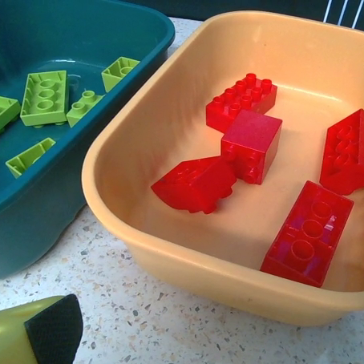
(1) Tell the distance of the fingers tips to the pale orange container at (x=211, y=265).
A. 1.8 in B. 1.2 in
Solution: B
